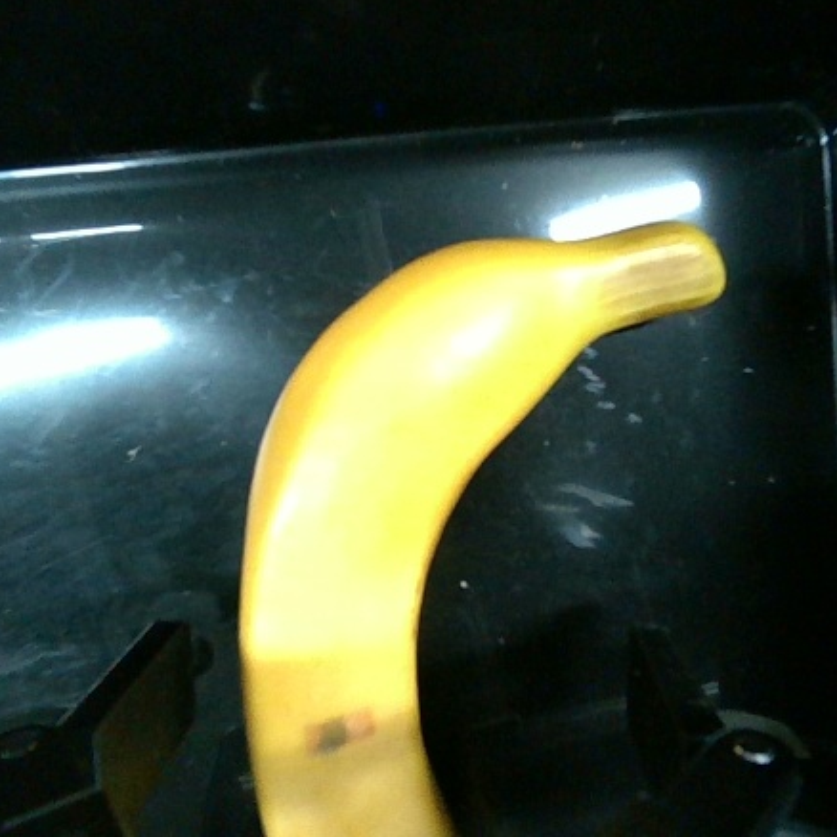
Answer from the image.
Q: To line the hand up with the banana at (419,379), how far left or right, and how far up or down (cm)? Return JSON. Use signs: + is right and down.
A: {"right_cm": 0.4, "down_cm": -6.7}
